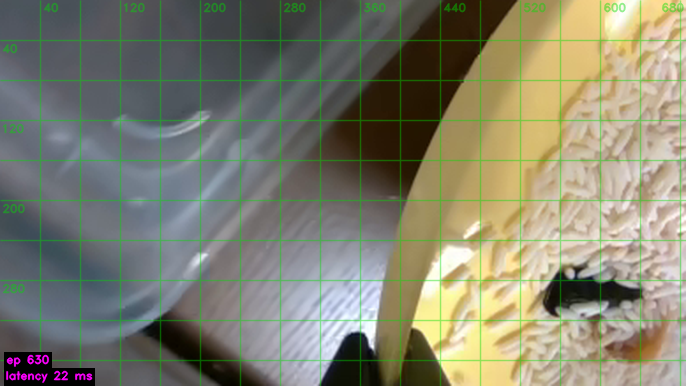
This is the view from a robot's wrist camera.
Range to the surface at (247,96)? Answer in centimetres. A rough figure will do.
Around 21 cm.

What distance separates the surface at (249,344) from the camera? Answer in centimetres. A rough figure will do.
Around 24 cm.

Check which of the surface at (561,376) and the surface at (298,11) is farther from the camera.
The surface at (298,11).

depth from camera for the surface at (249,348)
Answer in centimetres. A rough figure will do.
Around 24 cm.

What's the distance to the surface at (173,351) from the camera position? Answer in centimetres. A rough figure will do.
Around 23 cm.

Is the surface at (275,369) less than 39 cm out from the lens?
Yes.

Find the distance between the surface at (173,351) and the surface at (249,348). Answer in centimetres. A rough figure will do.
Around 3 cm.

